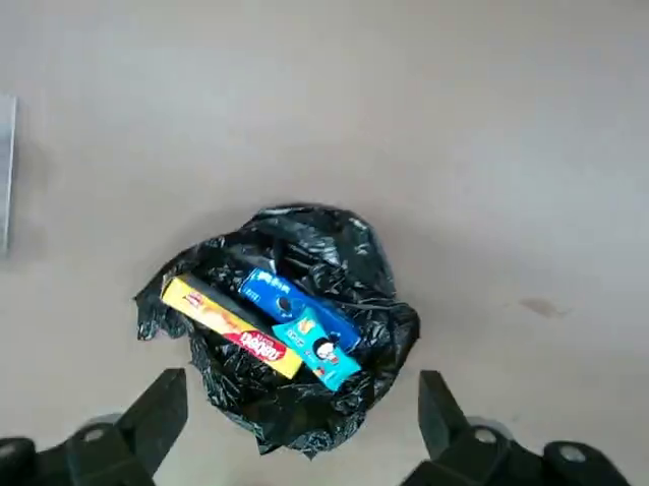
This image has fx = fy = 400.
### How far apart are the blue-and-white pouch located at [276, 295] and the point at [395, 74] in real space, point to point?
Between the blue-and-white pouch located at [276, 295] and the point at [395, 74], the distance is 0.342 metres.

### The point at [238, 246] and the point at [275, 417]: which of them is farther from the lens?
In this photo, of the point at [238, 246] and the point at [275, 417], the more distant one is the point at [275, 417].

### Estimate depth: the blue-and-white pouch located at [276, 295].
The blue-and-white pouch located at [276, 295] has a depth from the camera of 0.536 metres.

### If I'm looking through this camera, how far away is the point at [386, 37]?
The range from the camera to the point at [386, 37] is 0.529 metres.

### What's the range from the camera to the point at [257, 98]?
The point at [257, 98] has a depth from the camera of 0.537 metres.

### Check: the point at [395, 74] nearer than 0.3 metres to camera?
no

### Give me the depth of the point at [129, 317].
Relative to the camera, the point at [129, 317] sits at a depth of 0.595 metres.

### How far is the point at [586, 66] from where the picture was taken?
The point at [586, 66] has a depth from the camera of 0.548 metres.

